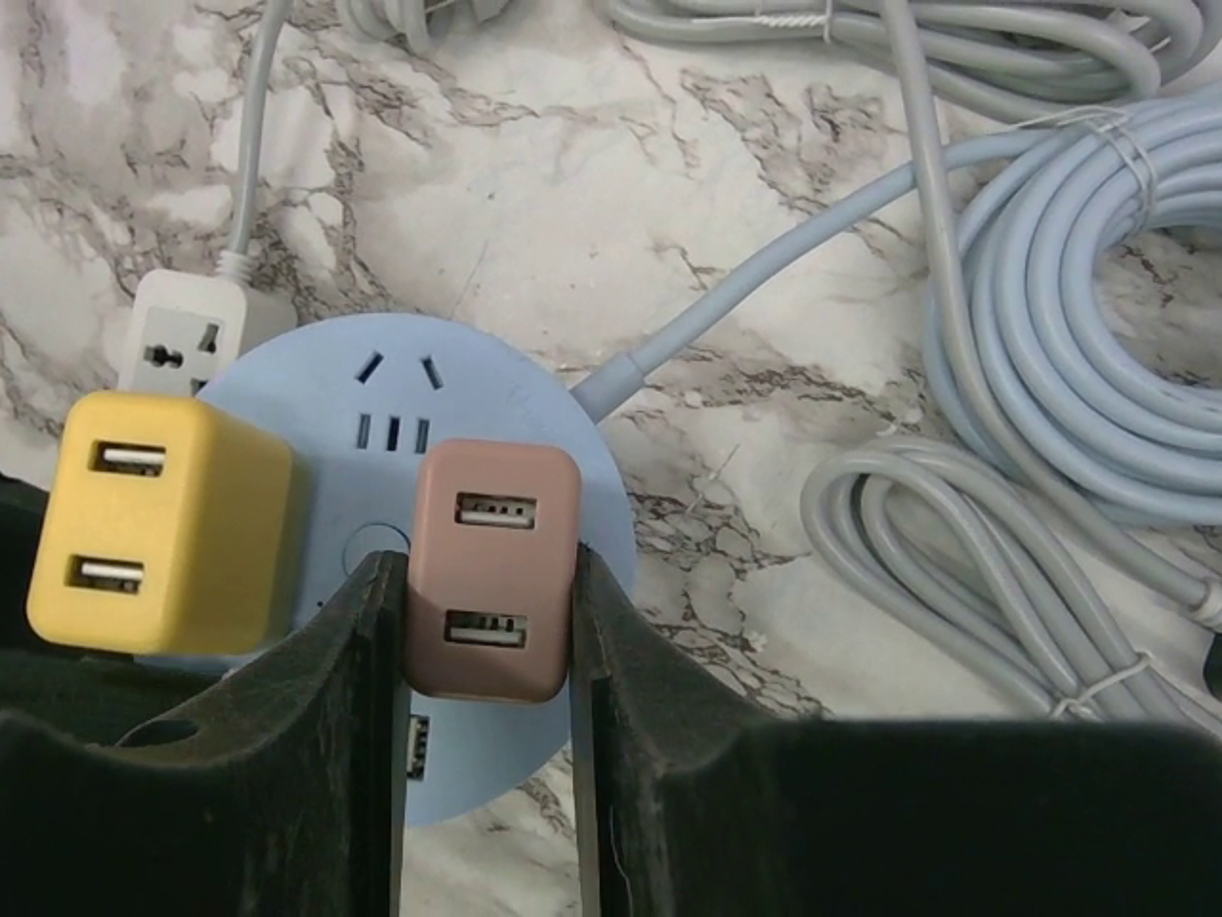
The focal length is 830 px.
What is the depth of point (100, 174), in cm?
34.8
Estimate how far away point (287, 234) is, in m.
0.320
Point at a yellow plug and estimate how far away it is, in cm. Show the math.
Position in the image: (168, 553)
Edge pixels: (155, 652), (186, 398)
Apparent size = sqrt((186 - 155)^2 + (652 - 398)^2) = 256 px
Actual size: about 3.9 cm
Depth = focal length * actual size / apparent size = 830 * 3.9 / 256 = 12.6 cm
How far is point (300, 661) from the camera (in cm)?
9.3
